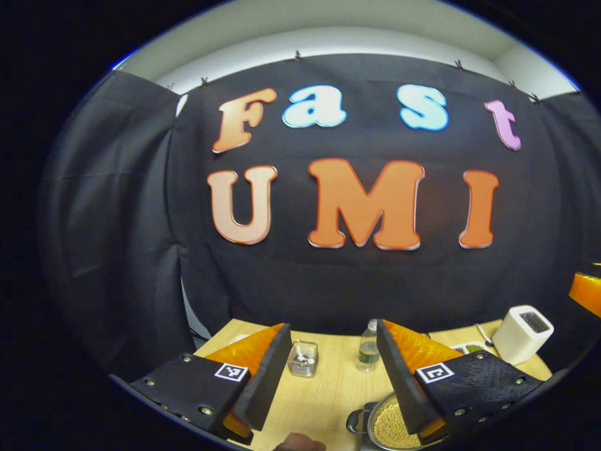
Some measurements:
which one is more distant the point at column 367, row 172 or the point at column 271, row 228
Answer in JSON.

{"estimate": "point at column 271, row 228"}

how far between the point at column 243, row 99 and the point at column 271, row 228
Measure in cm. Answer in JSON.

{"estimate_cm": 50.0}

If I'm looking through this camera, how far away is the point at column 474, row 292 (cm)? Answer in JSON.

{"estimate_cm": 43.7}

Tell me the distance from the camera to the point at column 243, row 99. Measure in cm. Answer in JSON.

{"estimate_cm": 52.3}

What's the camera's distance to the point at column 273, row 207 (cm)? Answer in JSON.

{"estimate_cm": 56.2}

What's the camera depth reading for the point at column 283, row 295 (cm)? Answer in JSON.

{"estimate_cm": 63.6}

